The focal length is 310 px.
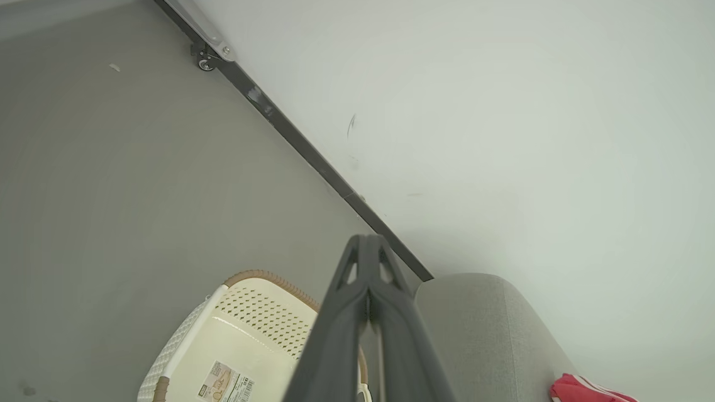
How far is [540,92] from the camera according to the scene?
2.211ft

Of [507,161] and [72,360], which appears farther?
[507,161]

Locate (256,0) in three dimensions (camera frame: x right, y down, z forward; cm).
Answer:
(-22.3, -44.6, 70.5)

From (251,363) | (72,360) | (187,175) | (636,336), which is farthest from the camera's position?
(636,336)

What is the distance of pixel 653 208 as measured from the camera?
74.4 centimetres

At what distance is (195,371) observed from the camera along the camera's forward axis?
1.536ft

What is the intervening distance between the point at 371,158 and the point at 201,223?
1.544 ft

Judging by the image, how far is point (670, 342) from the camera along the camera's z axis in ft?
3.26

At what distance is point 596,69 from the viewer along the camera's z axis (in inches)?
24.44

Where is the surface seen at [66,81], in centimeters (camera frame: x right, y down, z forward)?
(-49.0, -20.2, 52.4)

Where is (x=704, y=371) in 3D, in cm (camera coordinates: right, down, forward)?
(141.6, 68.9, 103.7)

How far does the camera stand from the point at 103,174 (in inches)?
20.03

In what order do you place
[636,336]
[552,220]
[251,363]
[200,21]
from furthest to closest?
[636,336]
[552,220]
[200,21]
[251,363]

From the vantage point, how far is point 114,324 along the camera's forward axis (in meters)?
0.42

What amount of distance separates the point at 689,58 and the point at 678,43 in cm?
4.1

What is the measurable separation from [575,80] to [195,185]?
0.83m

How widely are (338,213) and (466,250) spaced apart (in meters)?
0.45

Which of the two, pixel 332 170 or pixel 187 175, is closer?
pixel 187 175

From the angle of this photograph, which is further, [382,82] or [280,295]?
[382,82]

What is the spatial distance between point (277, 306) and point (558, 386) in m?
0.55

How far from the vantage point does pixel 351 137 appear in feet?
2.80

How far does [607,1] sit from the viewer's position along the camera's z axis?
0.56m

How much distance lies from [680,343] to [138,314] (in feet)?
5.49
